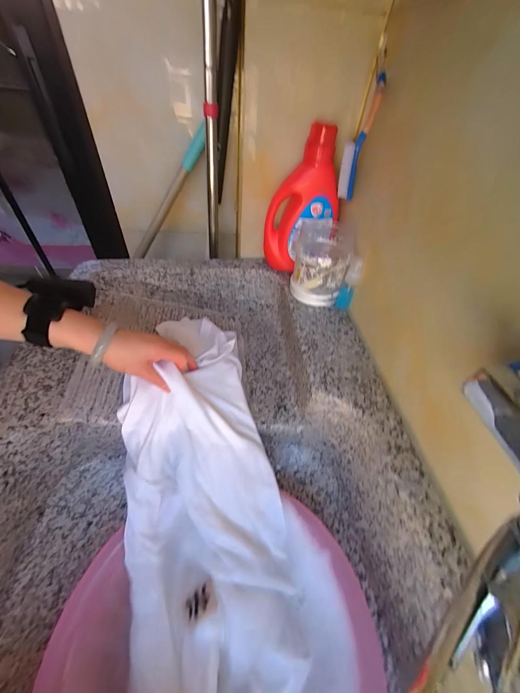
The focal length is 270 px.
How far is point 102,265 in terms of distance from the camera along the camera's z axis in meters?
0.553

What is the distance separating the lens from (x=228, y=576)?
32.4 cm

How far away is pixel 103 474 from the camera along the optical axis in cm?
44.2

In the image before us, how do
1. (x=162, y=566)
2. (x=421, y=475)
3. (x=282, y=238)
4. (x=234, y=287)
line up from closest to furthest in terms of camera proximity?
(x=421, y=475) → (x=162, y=566) → (x=282, y=238) → (x=234, y=287)

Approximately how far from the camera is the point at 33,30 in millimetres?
471

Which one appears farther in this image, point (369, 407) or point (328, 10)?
point (328, 10)

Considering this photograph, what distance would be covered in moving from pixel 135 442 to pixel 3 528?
6.67 inches

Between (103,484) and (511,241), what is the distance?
3.040ft

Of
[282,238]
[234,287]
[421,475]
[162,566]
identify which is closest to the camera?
[421,475]

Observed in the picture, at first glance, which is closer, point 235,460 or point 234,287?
point 235,460

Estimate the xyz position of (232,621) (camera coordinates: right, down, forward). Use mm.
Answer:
(-31, 305, 296)

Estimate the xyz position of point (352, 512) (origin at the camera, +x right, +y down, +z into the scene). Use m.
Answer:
(0.139, 0.249, 0.400)

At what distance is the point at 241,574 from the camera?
32.6 centimetres

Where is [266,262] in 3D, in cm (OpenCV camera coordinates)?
(1.5, -18.4, 58.6)

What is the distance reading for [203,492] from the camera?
0.371 meters

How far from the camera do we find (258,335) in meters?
0.572

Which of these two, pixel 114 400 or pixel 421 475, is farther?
pixel 114 400

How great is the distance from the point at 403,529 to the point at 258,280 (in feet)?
1.615

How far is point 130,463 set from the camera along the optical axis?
36.4 cm

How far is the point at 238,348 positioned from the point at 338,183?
13.76 inches

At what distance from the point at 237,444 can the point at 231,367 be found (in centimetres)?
12.8

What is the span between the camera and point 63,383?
381 mm

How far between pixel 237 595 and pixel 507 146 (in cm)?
81.4
